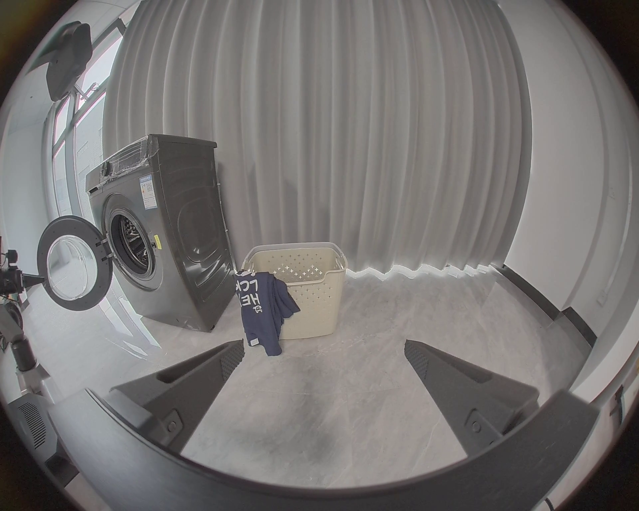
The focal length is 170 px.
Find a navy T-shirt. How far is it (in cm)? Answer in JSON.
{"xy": [262, 309], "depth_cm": 52.9}
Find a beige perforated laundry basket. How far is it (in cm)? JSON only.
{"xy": [313, 293], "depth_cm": 59.8}
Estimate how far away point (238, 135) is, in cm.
80.1
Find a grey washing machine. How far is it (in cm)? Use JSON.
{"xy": [179, 226], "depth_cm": 51.5}
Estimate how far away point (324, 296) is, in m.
0.612
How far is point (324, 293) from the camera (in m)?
0.608
